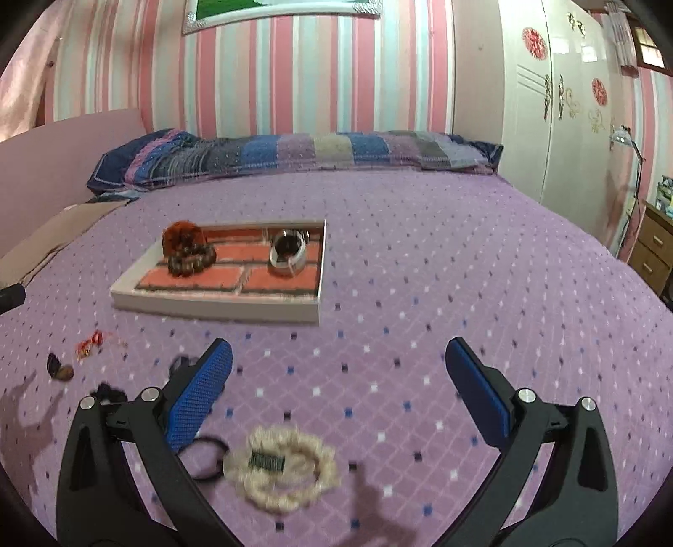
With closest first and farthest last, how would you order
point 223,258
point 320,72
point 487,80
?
point 223,258 < point 487,80 < point 320,72

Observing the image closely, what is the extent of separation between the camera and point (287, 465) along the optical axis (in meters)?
0.151

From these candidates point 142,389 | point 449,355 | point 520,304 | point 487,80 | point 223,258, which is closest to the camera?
point 449,355

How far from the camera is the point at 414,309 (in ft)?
1.073

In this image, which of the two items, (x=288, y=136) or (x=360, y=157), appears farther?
(x=288, y=136)

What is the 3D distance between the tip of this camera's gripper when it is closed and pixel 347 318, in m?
0.189

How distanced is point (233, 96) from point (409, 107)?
1211mm

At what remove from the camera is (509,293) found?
345 mm

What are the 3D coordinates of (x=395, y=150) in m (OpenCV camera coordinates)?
(0.275, -0.544, 1.097)

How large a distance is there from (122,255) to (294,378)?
1.737 ft

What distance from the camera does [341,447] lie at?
0.175 m

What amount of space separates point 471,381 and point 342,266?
0.341m

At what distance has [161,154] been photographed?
3.541ft

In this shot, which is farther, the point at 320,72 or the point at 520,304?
the point at 320,72

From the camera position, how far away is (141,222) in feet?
2.066

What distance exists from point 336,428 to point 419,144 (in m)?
1.290

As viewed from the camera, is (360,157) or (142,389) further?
(360,157)

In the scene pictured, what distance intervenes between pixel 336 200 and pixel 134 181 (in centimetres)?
110.5

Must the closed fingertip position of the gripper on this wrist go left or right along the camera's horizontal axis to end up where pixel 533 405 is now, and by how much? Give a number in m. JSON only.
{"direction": "right", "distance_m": 0.060}

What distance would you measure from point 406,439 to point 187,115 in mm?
2059

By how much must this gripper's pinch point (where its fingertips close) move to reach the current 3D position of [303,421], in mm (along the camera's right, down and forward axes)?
(-29, 97, 67)

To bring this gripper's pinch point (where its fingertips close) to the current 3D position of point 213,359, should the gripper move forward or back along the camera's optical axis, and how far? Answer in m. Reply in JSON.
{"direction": "back", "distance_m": 0.036}

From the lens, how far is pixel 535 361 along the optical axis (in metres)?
0.228

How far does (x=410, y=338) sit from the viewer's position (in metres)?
0.283

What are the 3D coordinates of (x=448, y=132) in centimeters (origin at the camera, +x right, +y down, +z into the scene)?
(82.9, -99.1, 159.9)

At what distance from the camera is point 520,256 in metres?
0.444

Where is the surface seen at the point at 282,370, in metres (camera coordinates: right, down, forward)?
(-0.054, 0.104, 0.245)
